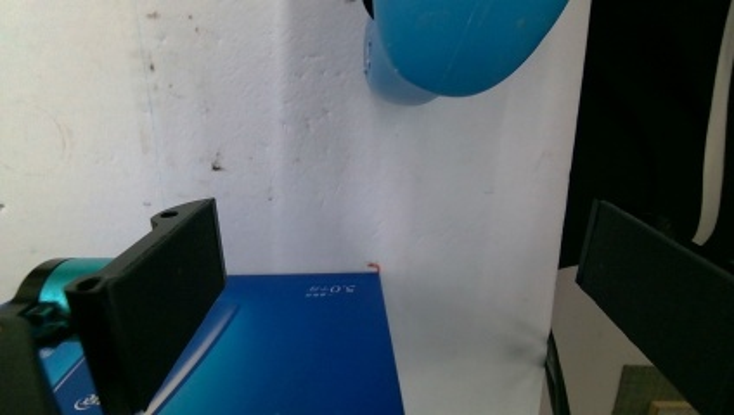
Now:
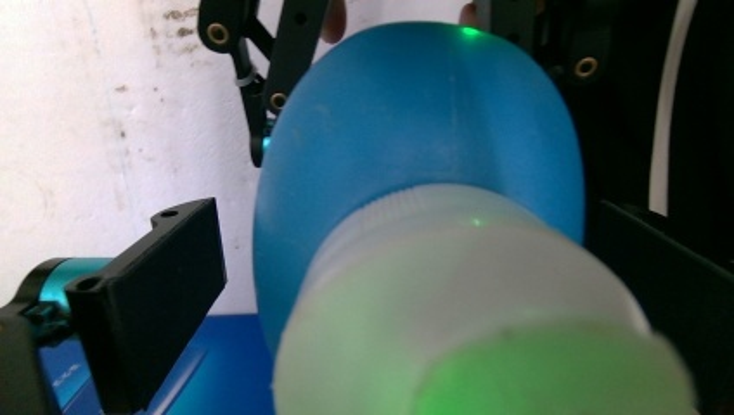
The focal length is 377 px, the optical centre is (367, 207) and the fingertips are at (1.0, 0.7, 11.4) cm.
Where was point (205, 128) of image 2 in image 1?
[242, 63]
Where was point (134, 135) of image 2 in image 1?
[164, 69]
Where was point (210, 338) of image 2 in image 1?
[240, 295]
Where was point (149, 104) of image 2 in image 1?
[183, 34]
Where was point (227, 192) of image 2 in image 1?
[263, 136]
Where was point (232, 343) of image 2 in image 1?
[266, 300]
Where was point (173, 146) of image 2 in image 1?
[207, 82]
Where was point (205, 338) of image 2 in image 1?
[234, 295]
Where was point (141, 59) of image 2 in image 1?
out of view
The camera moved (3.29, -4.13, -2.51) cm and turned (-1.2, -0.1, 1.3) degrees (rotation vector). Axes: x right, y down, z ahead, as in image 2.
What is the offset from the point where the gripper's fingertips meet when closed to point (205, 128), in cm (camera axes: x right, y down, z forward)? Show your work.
Same point in image 1: (242, 63)
Lens distortion: small
Corrected for the turn = (242, 63) rotated by (1.2, 0.1, -1.3) degrees = (238, 57)
Shift in y = 57 − 128 = -71 px
Pixels from centre = 57 − 207 = -150 px
Depth = (focal length × move down − pixels from centre × move ahead) ÷ shift = (377 × (-4.13) − (-150) × (-2.51)) ÷ (-71) = (-1557.01 − 376.5) ÷ (-71) = -1933.51 ÷ (-71) = 27.2 cm
Right of the camera = (x − centre x) × depth ÷ focal length = (205 − 367) × 27.2 ÷ 377 = -11.7 cm
Down from the camera = (y − centre y) × depth ÷ focal length = (128 − 207) × 27.2 ÷ 377 = -5.7 cm
From the fingertips = (right, down, depth) − fingertips = (-11.7, -5.7, 27.2) − (1.0, 0.7, 11.4) = (-12.7, -6.4, 15.8) cm
Between the fingers? no
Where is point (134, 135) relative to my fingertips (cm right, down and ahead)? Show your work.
Same point in image 1: (164, 69)
Lens distortion: small
Corrected for the turn = (164, 69) rotated by (1.2, 0.1, -1.3) degrees = (160, 65)
Shift in y = 65 − 135 = -70 px
Pixels from centre = 65 − 207 = -142 px
Depth = (focal length × move down − pixels from centre × move ahead) ÷ shift = (377 × (-4.13) − (-142) × (-2.51)) ÷ (-70) = (-1557.01 − 356.42) ÷ (-70) = -1913.43 ÷ (-70) = 27.3 cm
Right of the camera ≈ -17.0 cm
Down from the camera ≈ -5.3 cm
From the fingertips = (right, down, depth) − fingertips = (-17.0, -5.3, 27.3) − (1.0, 0.7, 11.4) = (-18.0, -6.0, 15.9) cm
Between the fingers? no
